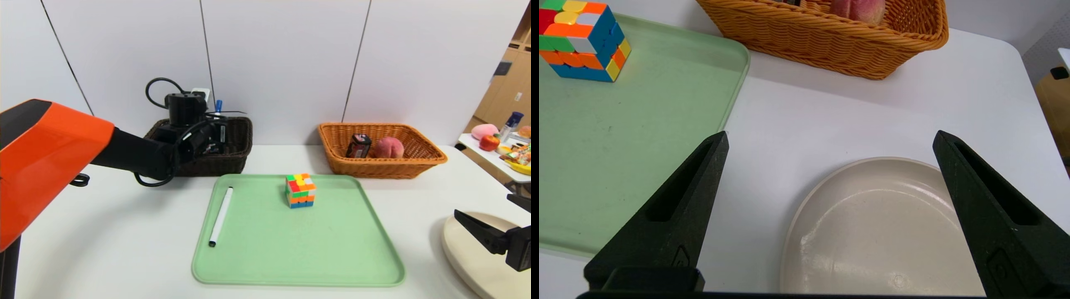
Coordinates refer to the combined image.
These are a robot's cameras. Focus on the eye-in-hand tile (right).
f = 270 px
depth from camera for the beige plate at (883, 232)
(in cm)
~24.5 cm
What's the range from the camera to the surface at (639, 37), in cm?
~34.1 cm
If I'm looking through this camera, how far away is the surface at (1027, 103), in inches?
~15.2 in
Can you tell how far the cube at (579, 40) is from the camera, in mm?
~254 mm
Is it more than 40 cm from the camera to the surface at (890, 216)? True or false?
false
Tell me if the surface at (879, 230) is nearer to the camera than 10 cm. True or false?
false
